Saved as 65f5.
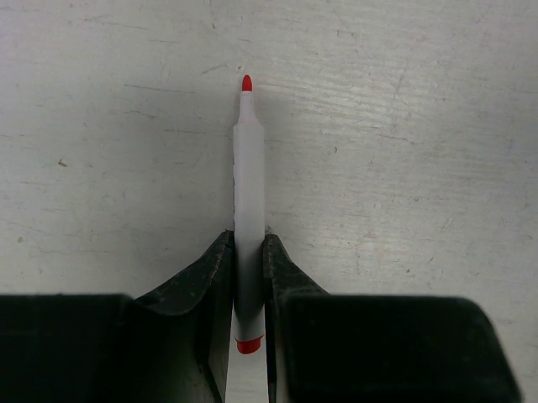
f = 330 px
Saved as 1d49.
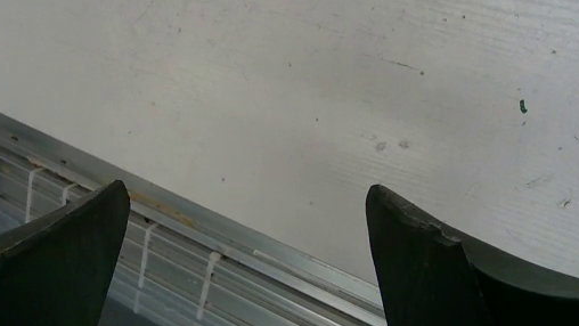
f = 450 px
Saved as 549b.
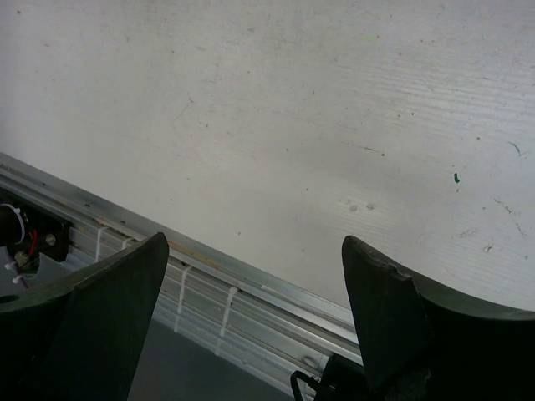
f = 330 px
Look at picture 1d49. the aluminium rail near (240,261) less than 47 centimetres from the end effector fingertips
Yes.

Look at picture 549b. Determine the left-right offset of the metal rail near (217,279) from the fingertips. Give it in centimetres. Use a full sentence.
Seen from the wrist camera, the metal rail near (217,279) is offset from the fingertips by 5 centimetres left.

